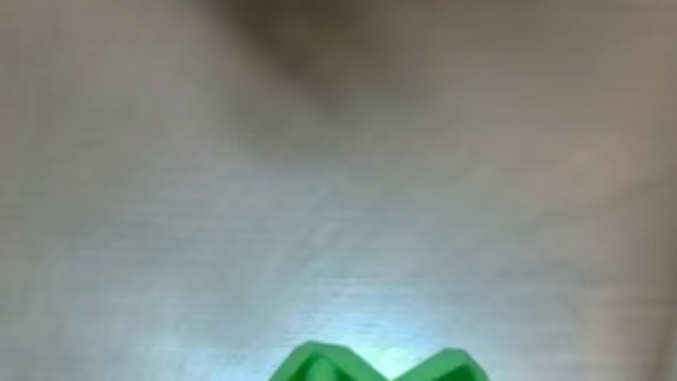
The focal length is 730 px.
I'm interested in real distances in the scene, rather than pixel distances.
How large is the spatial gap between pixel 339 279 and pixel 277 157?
3.6 centimetres

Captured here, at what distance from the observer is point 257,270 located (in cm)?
19.1

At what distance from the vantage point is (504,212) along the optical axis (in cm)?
19.1

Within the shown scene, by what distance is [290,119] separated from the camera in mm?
185

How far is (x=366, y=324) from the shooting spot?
0.641ft

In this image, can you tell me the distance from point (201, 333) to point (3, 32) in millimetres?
89

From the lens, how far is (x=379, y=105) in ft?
0.606

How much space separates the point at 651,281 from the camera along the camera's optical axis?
0.195 metres

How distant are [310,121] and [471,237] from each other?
5.2cm

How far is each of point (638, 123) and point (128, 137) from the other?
0.428 feet

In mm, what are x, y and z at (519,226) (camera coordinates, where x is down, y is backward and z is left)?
(10, -192, -48)

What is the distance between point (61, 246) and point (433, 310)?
9.9 centimetres

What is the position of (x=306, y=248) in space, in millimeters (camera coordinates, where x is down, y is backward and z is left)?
(15, -191, 8)

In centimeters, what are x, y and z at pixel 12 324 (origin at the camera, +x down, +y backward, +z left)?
(3.6, -19.2, 8.7)

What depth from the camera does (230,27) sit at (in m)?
0.180

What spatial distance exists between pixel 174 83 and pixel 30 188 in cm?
4.6

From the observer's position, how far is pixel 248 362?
7.71 inches

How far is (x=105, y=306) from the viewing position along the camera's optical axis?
192mm
